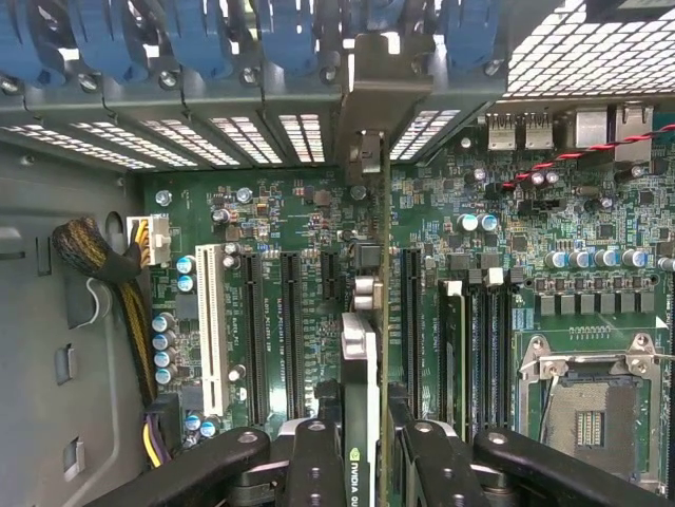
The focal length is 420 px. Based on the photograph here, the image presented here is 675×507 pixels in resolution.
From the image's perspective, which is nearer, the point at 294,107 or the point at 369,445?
the point at 294,107

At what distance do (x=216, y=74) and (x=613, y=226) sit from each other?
8.23 inches

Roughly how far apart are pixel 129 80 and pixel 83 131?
3.8 cm

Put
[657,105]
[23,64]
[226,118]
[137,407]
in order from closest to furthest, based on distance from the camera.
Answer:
[23,64] → [226,118] → [657,105] → [137,407]

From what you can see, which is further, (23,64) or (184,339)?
(184,339)

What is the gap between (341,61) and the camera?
10.3 centimetres

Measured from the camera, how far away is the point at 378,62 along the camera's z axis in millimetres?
98

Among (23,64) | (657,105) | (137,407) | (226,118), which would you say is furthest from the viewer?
(137,407)

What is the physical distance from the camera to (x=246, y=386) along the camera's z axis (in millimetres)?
217

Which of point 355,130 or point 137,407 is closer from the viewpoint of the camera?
point 355,130

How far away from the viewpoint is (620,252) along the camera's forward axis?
8.47 inches

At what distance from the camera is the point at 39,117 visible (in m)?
0.112

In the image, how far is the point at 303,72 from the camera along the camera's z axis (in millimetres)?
101

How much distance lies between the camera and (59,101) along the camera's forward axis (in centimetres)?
10.5

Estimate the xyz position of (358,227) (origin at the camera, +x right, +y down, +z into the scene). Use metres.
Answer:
(0.011, -0.016, 0.215)

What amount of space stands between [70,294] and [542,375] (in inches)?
8.85

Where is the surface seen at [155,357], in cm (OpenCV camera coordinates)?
(-9.2, 5.0, 21.1)

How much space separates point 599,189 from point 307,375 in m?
0.180

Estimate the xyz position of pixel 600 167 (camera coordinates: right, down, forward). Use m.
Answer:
(0.129, -0.045, 0.201)

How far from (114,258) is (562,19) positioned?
162mm

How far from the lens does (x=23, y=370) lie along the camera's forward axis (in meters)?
0.138

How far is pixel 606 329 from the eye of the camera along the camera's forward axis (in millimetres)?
217

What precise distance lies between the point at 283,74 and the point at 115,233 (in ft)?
0.457
